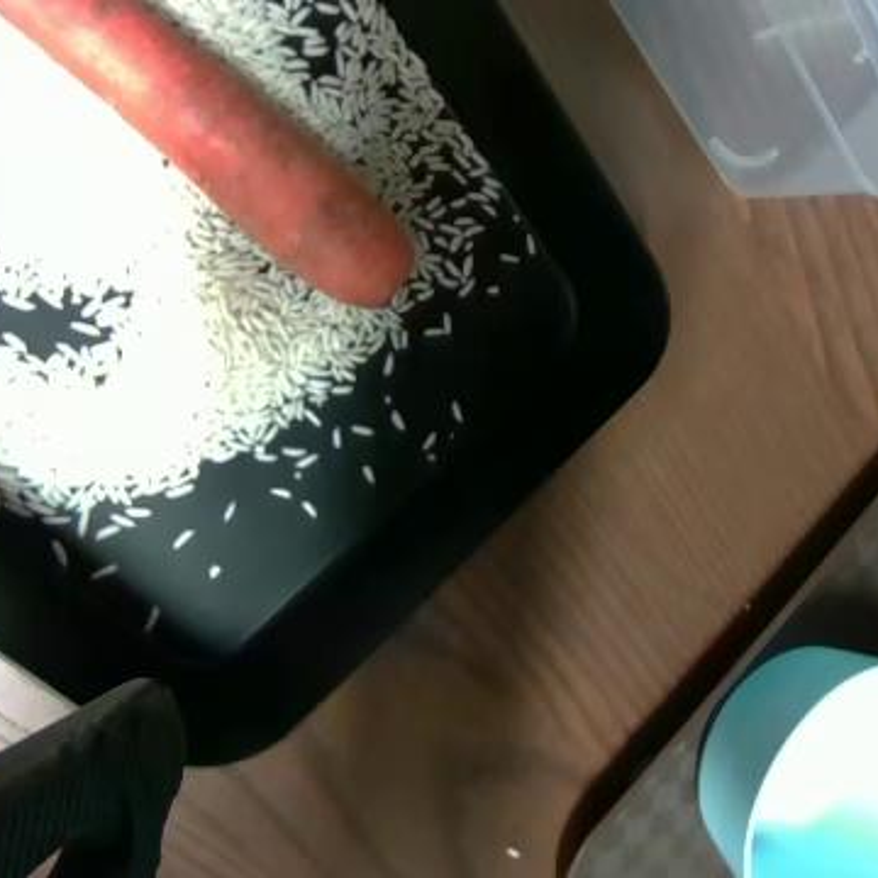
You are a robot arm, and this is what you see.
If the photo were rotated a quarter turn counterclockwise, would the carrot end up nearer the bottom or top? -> bottom
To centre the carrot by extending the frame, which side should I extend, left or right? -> left
